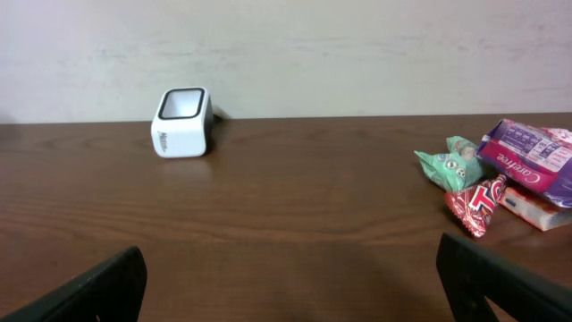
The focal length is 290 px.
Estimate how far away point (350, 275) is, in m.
0.282
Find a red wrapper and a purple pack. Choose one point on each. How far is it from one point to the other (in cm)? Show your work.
Red wrapper: pixel (471, 202), depth ≈ 30.9 cm
Purple pack: pixel (525, 150), depth ≈ 31.0 cm
Difference in the image plane ≈ 8.1 cm
Depth difference = 31.0 - 30.9 = 0.1 cm
Distance = sqrt(difference in the image plane^2 + depth difference^2) = sqrt(8.1^2 + 0.1^2) = 8.1 cm
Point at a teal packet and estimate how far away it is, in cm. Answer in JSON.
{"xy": [453, 170], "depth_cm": 36.6}
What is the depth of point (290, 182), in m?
0.420
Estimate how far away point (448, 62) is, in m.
0.536
